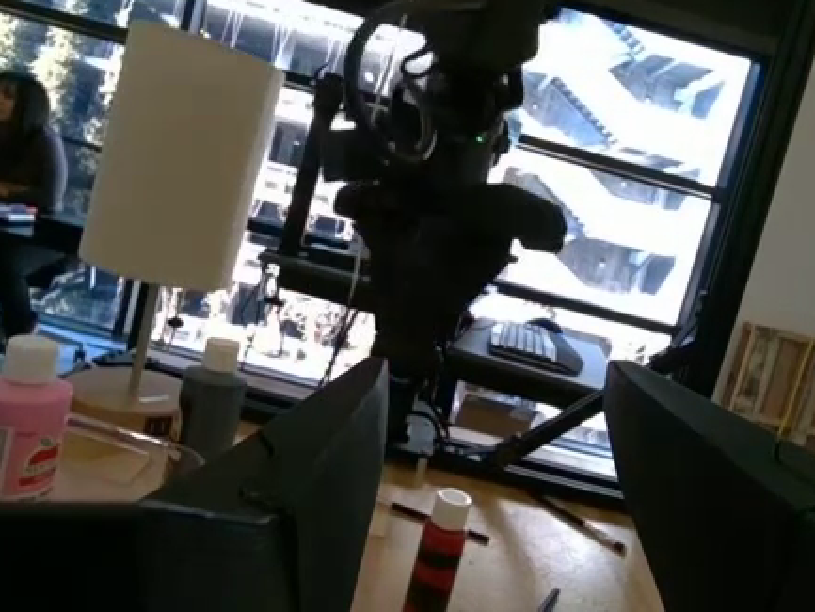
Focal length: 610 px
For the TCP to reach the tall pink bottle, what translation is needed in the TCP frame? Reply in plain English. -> 259 millimetres to the left, 162 millimetres down and 194 millimetres forward.
